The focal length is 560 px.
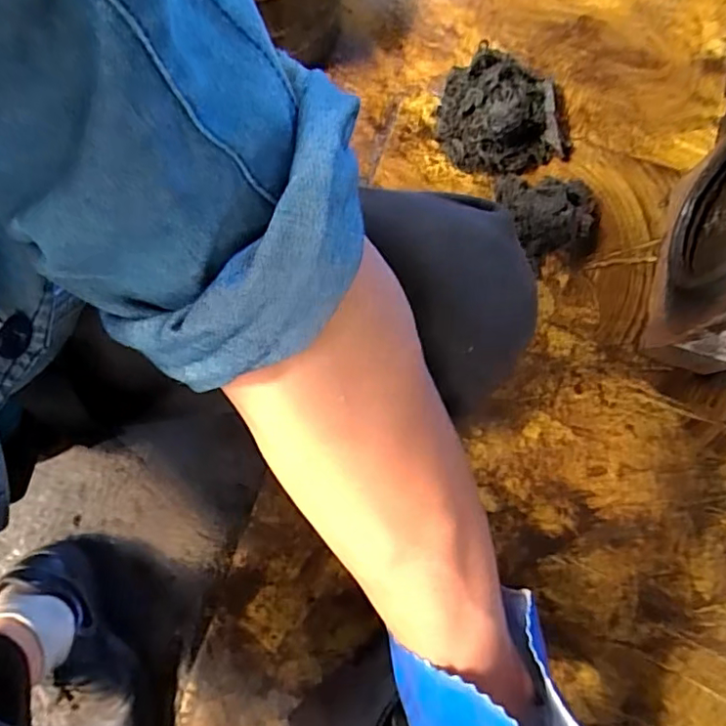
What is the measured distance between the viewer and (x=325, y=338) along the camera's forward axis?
20.4cm

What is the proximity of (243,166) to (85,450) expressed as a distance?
65.6 centimetres

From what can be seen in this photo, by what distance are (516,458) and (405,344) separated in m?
0.579

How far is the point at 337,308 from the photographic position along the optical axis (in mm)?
199

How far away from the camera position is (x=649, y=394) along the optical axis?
790 mm

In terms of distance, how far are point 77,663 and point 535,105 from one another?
3.022 feet

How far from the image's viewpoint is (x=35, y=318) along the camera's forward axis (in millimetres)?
237

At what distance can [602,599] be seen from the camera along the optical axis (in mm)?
718

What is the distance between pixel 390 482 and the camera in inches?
9.29

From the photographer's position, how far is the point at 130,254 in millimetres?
170

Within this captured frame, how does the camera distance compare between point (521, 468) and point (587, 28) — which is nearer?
point (521, 468)

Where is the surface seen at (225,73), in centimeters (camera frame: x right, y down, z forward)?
(-4.1, -8.7, 16.7)

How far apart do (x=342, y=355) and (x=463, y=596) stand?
0.136m

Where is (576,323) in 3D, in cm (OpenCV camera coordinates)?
(30.2, -5.6, 80.4)

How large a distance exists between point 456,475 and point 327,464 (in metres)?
0.064

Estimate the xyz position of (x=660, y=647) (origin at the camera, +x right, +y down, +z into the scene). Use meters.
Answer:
(0.371, 0.355, 0.710)

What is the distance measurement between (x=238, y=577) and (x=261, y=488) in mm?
112

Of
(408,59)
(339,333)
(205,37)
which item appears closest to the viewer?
(205,37)

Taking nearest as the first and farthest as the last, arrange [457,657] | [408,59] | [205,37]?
[205,37], [457,657], [408,59]

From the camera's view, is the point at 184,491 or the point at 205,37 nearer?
the point at 205,37

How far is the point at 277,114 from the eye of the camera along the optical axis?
18.0 centimetres

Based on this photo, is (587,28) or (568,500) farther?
(587,28)

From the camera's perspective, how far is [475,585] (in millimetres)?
266
